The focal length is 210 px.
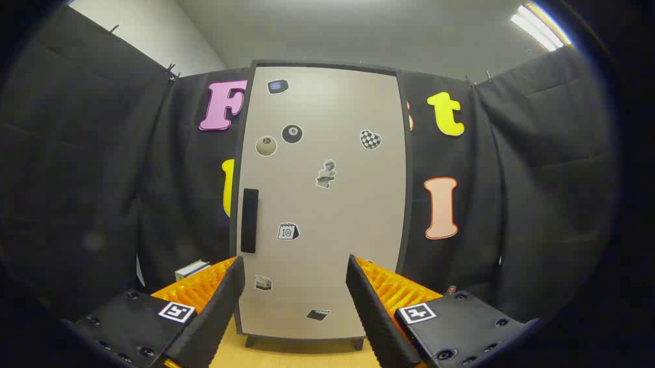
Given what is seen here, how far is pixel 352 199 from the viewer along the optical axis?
444 millimetres

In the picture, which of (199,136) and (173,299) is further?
(199,136)

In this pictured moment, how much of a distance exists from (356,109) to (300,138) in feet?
0.492

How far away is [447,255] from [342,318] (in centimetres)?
69.2

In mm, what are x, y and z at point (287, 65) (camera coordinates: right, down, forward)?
(-92, -343, 456)

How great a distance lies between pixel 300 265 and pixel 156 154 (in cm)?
98.7

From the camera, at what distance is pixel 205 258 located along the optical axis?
0.804 meters

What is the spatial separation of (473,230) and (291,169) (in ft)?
2.863

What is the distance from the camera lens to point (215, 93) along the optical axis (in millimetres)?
957

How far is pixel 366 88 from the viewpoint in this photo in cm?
46.6

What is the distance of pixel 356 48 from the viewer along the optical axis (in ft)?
4.538

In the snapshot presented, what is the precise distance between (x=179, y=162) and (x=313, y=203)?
836 millimetres

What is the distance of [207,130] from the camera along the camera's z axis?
2.994 ft

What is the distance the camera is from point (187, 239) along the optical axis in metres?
0.806

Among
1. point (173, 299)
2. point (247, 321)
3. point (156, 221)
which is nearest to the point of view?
point (173, 299)

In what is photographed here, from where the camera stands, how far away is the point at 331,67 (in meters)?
0.465

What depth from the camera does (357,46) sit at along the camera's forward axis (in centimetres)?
136.6

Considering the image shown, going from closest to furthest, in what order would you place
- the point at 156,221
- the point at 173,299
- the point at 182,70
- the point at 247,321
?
the point at 173,299, the point at 247,321, the point at 156,221, the point at 182,70

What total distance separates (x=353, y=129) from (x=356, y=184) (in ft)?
0.450

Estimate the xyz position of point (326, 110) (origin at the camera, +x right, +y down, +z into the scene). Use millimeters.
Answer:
(2, -187, 452)

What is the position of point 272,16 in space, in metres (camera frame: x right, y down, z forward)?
(-0.358, -1.444, 1.084)

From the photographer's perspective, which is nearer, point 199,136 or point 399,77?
point 399,77
